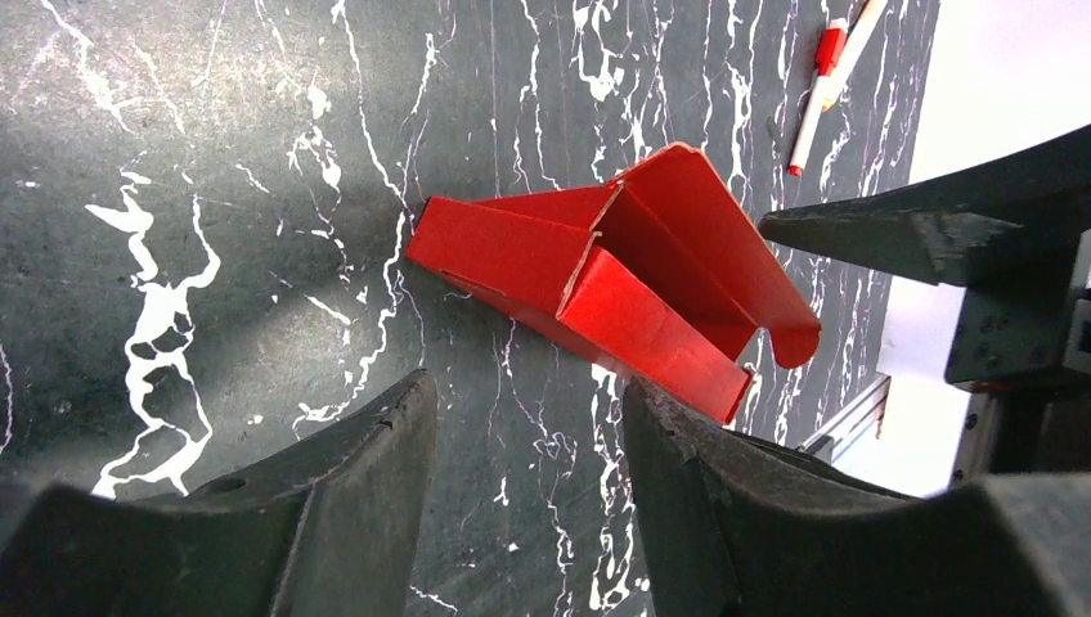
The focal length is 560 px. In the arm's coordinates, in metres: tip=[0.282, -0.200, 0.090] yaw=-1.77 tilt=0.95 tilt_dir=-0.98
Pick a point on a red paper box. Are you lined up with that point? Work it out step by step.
Red paper box: pixel (631, 241)
Where the gripper would land if lowered straight down: (384, 324)
Error right in the image ≈ 0.058 m
Error up in the image ≈ 0.031 m
Image right, in the arm's axes = (cos(yaw), sin(yaw)) = (cos(-1.77), sin(-1.77)) = (-0.198, -0.980)
Image up, in the arm's axes = (-sin(yaw), cos(yaw)) = (0.980, -0.198)
Move = error right * image right + error up * image up = 0.058 * (-0.198, -0.980) + 0.031 * (0.980, -0.198) = (0.019, -0.063) m
New position = tip + move = (0.282, -0.200) + (0.019, -0.063) = (0.301, -0.263) m
Length of the move = sqrt(0.019^2 + (-0.063)^2) = 0.066 m
Lined up (within 0.02 m)? 0.066 >= 0.02, so no
